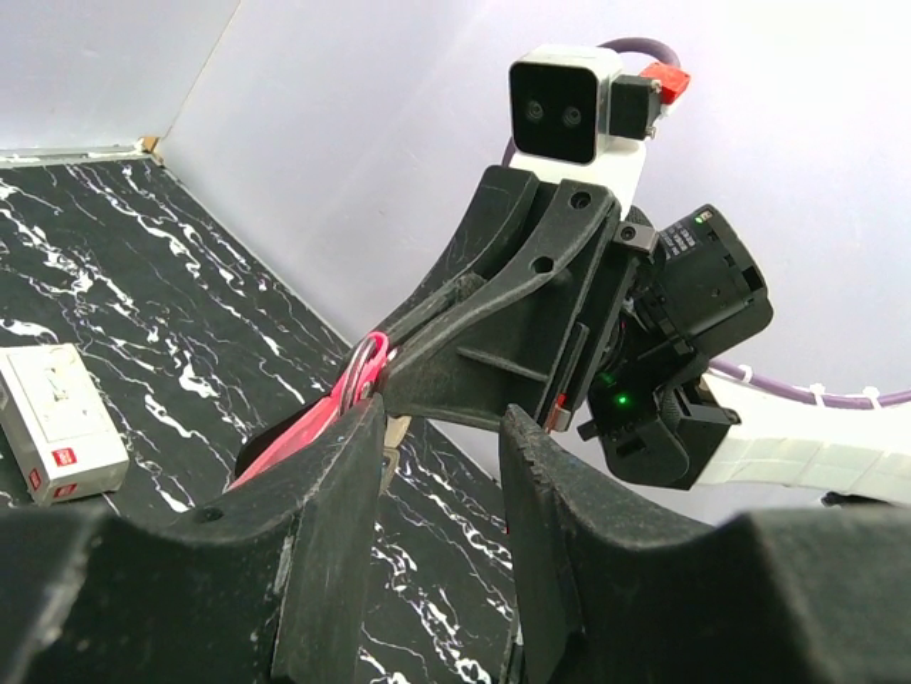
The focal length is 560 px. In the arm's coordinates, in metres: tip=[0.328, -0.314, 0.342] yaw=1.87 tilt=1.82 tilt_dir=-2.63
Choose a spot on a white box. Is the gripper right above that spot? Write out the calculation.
White box: pixel (54, 419)
Spot straight below the gripper: below the image
Gap right in the image ~ -0.112 m
Gap up in the image ~ 0.181 m
Image right, in the arm's axes = (cos(yaw), sin(yaw)) = (cos(1.87), sin(1.87)) = (-0.295, 0.956)
Image up, in the arm's axes = (-sin(yaw), cos(yaw)) = (-0.956, -0.295)
Move = gap right * image right + gap up * image up = -0.112 * (-0.295, 0.956) + 0.181 * (-0.956, -0.295) = (-0.140, -0.160) m
Target = tip + move = (0.328, -0.314) + (-0.140, -0.160) = (0.188, -0.474) m
Length of the move = sqrt((-0.140)**2 + (-0.160)**2) = 0.213 m
Lined up (within 0.02 m)? 0.213 >= 0.02, so no
